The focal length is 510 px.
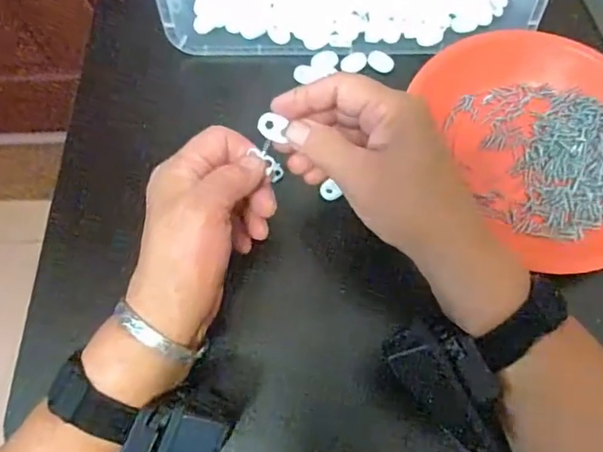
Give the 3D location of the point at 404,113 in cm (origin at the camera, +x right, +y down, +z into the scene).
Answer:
(5.6, -6.1, 27.1)

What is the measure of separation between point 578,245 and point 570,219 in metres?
0.02

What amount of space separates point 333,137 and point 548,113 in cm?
21.4

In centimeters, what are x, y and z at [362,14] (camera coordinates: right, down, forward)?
(5.2, -18.0, 42.5)

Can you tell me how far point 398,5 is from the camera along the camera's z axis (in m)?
0.43

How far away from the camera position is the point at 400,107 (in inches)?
10.61

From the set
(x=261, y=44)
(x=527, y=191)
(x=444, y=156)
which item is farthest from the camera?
(x=261, y=44)

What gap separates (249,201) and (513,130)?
21.5cm

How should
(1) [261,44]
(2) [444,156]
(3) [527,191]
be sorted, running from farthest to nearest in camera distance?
(1) [261,44], (3) [527,191], (2) [444,156]

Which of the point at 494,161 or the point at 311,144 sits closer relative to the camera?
the point at 311,144

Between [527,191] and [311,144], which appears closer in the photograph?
[311,144]

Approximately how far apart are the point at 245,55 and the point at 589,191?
29.0 centimetres

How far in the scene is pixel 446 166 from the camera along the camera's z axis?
28.0 cm

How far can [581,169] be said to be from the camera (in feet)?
1.22

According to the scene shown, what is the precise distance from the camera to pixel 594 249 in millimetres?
347

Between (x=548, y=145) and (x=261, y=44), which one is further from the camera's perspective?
(x=261, y=44)

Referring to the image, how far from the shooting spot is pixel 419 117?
0.27 metres

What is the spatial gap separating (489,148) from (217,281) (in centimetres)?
23.5

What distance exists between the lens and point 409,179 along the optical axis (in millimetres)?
280

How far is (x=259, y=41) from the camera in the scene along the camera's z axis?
424 mm

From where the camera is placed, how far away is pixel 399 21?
1.387 feet

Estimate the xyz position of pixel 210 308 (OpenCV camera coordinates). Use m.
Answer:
(-0.050, 0.045, 0.292)

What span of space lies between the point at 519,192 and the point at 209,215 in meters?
0.24
